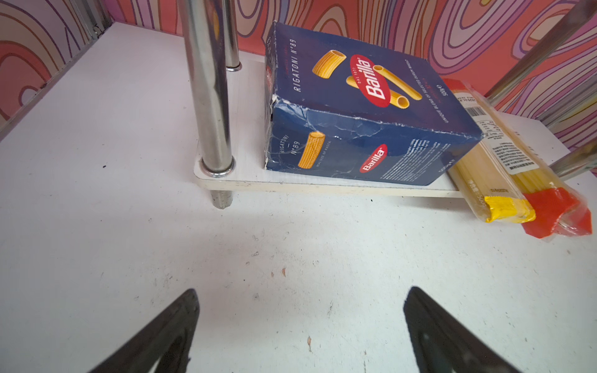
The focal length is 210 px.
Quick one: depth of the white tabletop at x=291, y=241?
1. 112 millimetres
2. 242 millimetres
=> 2
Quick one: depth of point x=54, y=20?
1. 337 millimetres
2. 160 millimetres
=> 1
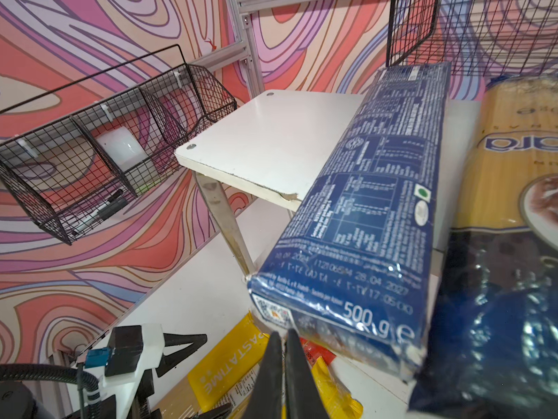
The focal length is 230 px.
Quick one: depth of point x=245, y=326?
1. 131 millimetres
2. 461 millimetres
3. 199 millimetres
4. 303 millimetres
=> 2
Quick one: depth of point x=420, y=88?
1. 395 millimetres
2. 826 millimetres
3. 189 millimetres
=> 3
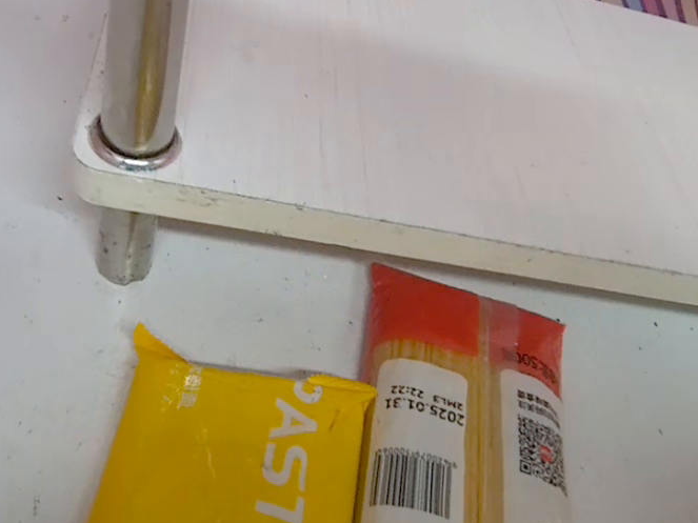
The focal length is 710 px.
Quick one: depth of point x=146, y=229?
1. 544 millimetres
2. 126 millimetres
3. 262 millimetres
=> 3
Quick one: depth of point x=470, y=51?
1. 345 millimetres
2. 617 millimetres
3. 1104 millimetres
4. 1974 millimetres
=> 1
